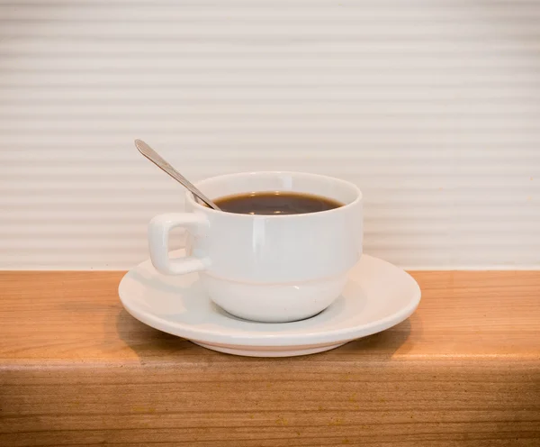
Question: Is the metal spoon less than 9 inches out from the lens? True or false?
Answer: False

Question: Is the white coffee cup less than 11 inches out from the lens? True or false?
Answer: False

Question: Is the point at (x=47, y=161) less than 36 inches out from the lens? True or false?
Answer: True

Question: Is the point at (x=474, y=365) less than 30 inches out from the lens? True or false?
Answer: True

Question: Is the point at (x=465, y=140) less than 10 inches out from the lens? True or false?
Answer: False

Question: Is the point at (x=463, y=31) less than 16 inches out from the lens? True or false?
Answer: False

